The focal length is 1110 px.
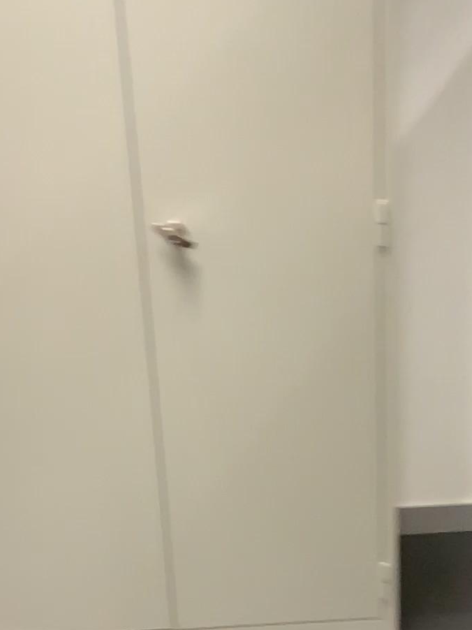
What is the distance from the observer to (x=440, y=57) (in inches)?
102

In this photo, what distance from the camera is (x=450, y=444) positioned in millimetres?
2890

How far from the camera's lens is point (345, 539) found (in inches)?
92.8

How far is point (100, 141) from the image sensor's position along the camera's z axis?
6.99 ft

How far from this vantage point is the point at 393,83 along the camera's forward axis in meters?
2.60

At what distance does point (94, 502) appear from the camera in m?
2.35

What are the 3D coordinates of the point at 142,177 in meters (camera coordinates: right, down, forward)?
(-0.18, -0.26, 2.15)

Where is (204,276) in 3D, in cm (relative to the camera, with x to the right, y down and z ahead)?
(-6, -7, 221)

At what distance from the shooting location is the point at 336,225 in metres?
2.18

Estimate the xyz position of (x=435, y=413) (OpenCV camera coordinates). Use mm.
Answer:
(521, 257, 2864)

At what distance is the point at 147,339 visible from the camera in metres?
2.25

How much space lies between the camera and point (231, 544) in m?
2.38
